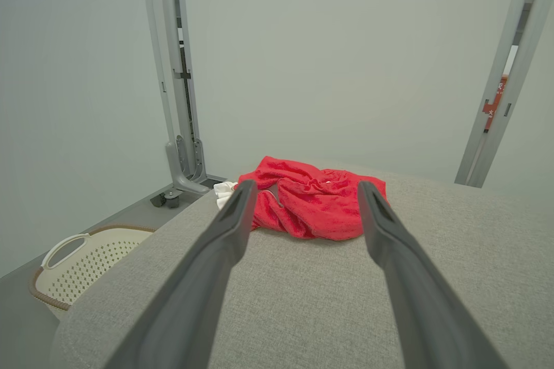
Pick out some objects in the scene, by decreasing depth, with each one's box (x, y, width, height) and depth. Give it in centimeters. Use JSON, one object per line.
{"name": "beige plastic laundry basket", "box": [29, 225, 126, 94], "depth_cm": 54.8}
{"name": "red cloth", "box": [239, 156, 147, 84], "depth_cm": 31.4}

